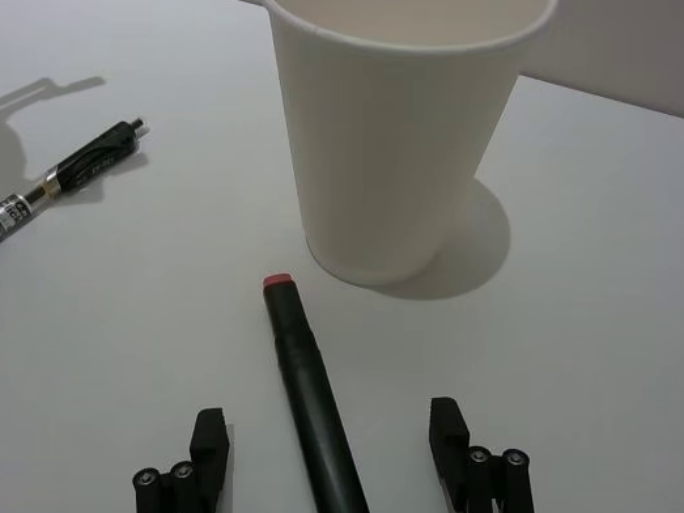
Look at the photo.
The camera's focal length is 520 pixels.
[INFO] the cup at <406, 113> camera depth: 14 cm.
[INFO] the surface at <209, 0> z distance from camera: 39 cm.
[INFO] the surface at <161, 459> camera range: 18 cm.
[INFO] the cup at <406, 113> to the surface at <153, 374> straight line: 14 cm.
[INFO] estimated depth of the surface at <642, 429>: 19 cm.
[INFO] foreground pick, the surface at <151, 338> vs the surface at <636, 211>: The surface at <151, 338>.
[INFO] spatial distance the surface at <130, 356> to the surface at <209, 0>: 30 cm.
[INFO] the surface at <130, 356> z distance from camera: 20 cm.
